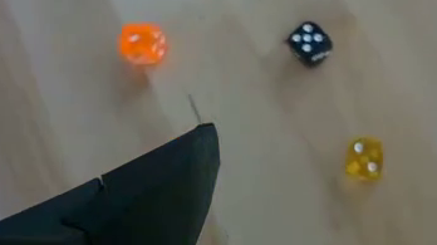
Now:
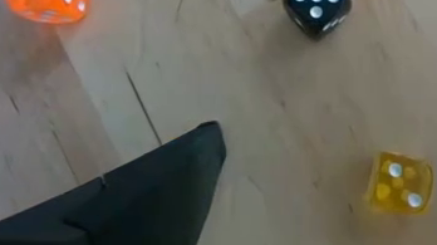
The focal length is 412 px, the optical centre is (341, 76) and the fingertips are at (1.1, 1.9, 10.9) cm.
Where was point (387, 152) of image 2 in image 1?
[357, 138]
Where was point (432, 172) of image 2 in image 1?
[382, 146]
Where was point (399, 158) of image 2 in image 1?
[362, 140]
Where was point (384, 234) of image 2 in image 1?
[357, 196]
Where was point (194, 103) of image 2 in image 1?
[230, 114]
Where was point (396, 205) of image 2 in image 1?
[362, 174]
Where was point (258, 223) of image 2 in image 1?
[270, 192]
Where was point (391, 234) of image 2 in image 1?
[362, 196]
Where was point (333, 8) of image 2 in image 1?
[318, 45]
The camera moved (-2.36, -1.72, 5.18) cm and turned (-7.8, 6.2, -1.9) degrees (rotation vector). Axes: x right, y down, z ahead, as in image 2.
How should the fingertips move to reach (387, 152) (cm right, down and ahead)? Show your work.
Match in image 1: (357, 138)
Lens distortion: small
Without the rotation = (357, 138) rotated by (7.8, -6.2, 1.9) degrees = (311, 81)
Parallax in x = 311 - 387 = -76 px
Pixels from centre = 311 - 341 = -30 px
Depth = (focal length * move right - pixels from centre * move ahead) / parallax = (412 * (-2.36) - (-30) * 5.18) / (-76) = (-972.32 - (-155.4)) / (-76) = -816.92 / (-76) = 10.7 cm
Right of the camera = (x - centre x) * depth / focal length = (387 - 341) * 10.7 / 412 = 1.2 cm
Down from the camera = (y - centre y) * depth / focal length = (152 - 76) * 10.7 / 412 = 2.0 cm
From the fingertips = (right, down, depth) - fingertips = (1.2, 2.0, 10.7) - (1.1, 1.9, 10.9) = (0.1, 0.1, -0.2) cm
Would closing now pinch that exact spot? yes
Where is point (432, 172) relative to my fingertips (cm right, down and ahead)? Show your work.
Match in image 1: (382, 146)
Lens distortion: small
Without the rotation = (382, 146) rotated by (7.8, -6.2, 1.9) degrees = (336, 90)
Parallax in x = 336 - 432 = -96 px
Pixels from centre = 336 - 341 = -5 px
Depth = (focal length * move right - pixels from centre * move ahead) / parallax = (412 * (-2.36) - (-5) * 5.18) / (-96) = (-972.32 - (-25.9)) / (-96) = -946.42 / (-96) = 9.9 cm
Right of the camera = (x - centre x) * depth / focal length = (432 - 341) * 9.9 / 412 = 2.2 cm
Down from the camera = (y - centre y) * depth / focal length = (172 - 76) * 9.9 / 412 = 2.3 cm
From the fingertips = (right, down, depth) - fingertips = (2.2, 2.3, 9.9) - (1.1, 1.9, 10.9) = (1.1, 0.4, -1.0) cm
Would closing now pinch that exact spot? yes
